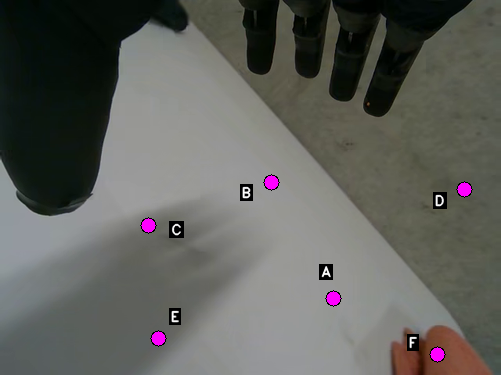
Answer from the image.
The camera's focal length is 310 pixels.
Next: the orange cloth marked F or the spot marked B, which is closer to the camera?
The orange cloth marked F.
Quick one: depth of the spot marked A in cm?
36.5 cm.
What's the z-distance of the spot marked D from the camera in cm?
58.6 cm.
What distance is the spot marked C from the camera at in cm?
25.4 cm.
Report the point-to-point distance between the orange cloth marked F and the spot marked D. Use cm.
35.8 cm.
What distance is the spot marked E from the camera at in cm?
19.7 cm.
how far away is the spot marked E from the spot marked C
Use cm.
9.0 cm.
